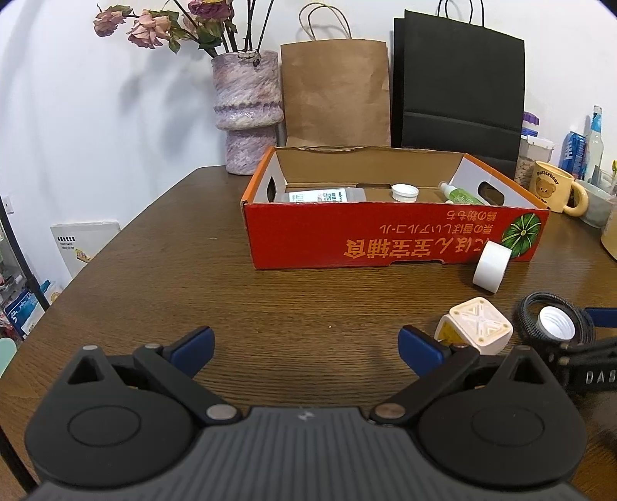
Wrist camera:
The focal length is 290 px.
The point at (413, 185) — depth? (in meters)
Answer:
0.445 m
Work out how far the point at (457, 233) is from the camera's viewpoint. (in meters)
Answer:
0.244 m
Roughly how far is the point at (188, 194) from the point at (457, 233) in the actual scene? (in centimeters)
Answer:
41.4 cm
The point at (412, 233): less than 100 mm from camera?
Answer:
no
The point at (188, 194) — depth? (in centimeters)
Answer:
45.8 cm
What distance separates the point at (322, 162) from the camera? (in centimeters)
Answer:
42.9 cm
